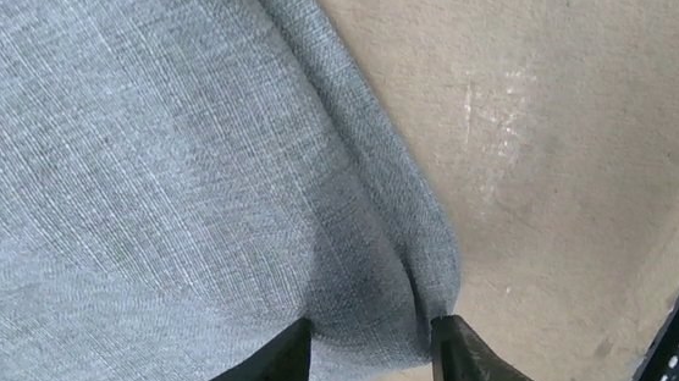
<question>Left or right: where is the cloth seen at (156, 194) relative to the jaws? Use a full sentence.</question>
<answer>Aligning the TCP with the cloth requires a shift to the left.</answer>
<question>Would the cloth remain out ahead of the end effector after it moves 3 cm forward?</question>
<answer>No</answer>
